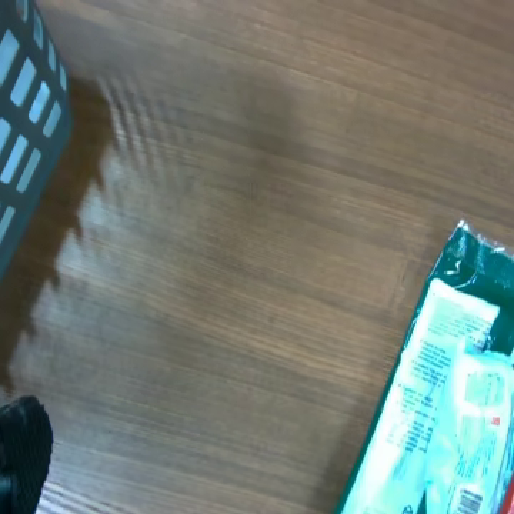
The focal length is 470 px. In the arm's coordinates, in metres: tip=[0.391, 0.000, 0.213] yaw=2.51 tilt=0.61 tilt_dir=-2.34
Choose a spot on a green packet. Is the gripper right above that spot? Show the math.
Green packet: pixel (499, 307)
Going straight down, the gripper lands at: (260, 355)
Error right in the picture ≈ 0.166 m
Error up in the picture ≈ 0.034 m
Picture right, in the arm's axes = (cos(yaw), sin(yaw)) = (cos(2.51), sin(2.51)) = (-0.807, 0.590)
Picture up, in the arm's axes = (-sin(yaw), cos(yaw)) = (-0.590, -0.807)
Move = error right × picture right + error up × picture up = 0.166 × (-0.807, 0.590) + 0.034 × (-0.590, -0.807) = (-0.154, 0.071) m
Target = tip + move = (0.391, 0.000) + (-0.154, 0.071) = (0.237, 0.071) m
Distance to move = √((-0.154)² + 0.071²) = 0.170 m
Lined up (within 0.02 m)? 0.170 ≥ 0.02, so no
